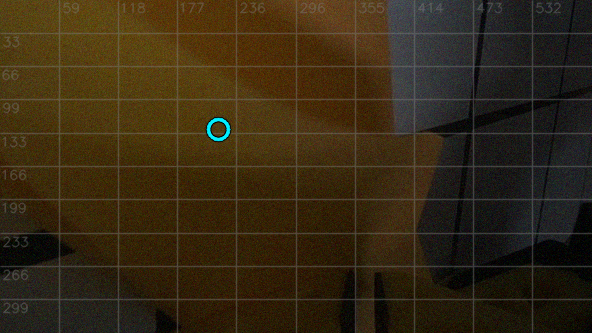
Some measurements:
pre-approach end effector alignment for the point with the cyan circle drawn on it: left: 2.1 cm, up: 4.2 cm
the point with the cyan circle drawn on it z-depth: 6.6 cm
